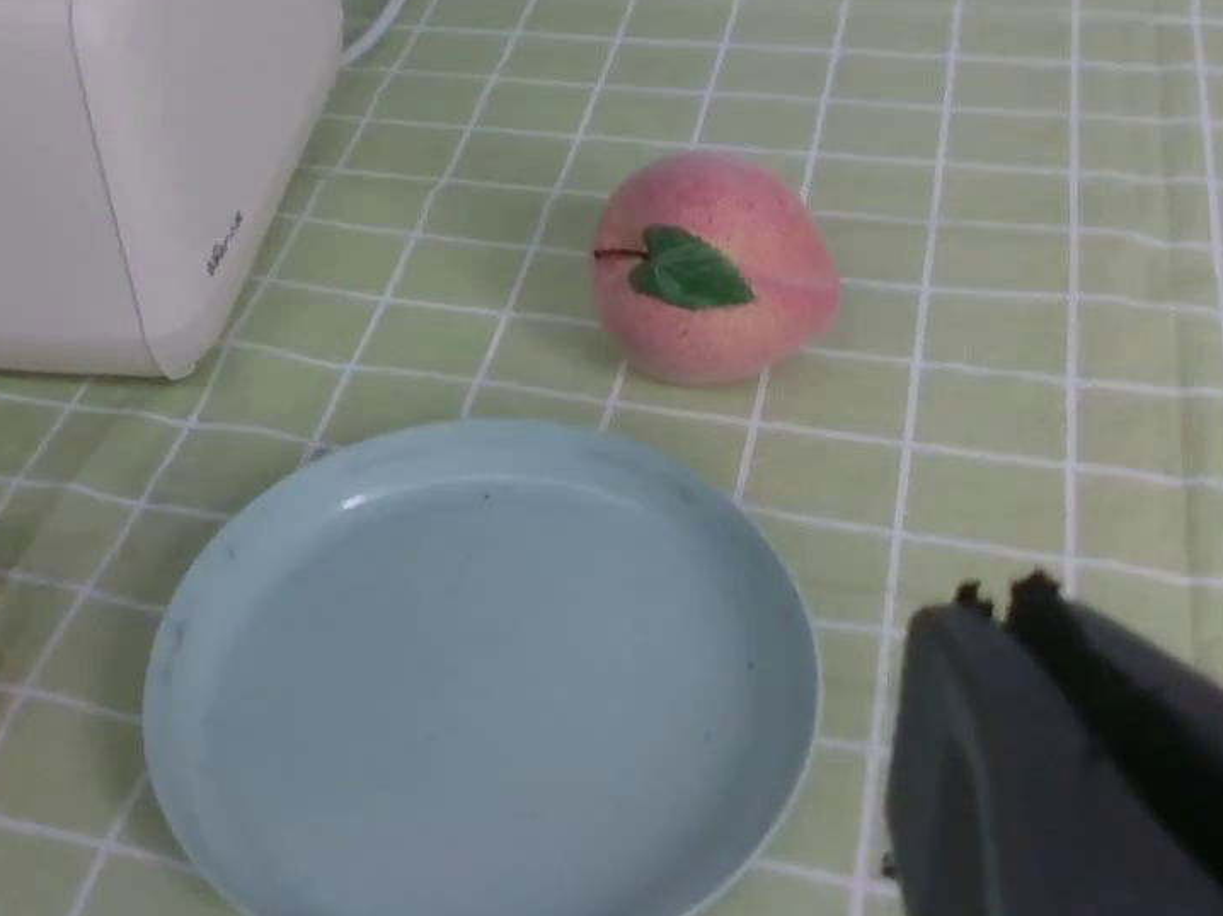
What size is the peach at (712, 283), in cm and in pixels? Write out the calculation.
Physical size ~ 7.6 cm
Opposite edges: (660, 160), (752, 375)
Size in the image = sqrt((752 - 660)**2 + (375 - 160)**2) = 234 px
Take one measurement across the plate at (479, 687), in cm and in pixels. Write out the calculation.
Physical size ~ 18.8 cm
Opposite edges: (147, 675), (818, 675)
Size in the image = 818 - 147 = 671 px
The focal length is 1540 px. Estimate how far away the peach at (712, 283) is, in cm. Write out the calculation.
Distance from the camera = focal length * physical size / size in the image = 1540 * 7.6 / 234 = 50.0 cm
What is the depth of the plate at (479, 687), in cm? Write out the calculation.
Distance from the camera = focal length * physical size / size in the image = 1540 * 18.8 / 671 = 43.1 cm
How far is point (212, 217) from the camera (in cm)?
53.1
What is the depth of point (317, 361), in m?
0.567
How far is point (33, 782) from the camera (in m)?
0.442
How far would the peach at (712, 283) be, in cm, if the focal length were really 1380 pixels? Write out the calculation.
Distance from the camera = focal length * physical size / size in the image = 1380 * 7.6 / 234 = 44.8 cm
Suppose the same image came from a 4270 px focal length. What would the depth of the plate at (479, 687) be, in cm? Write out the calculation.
Distance from the camera = focal length * physical size / size in the image = 4270 * 18.8 / 671 = 119.6 cm
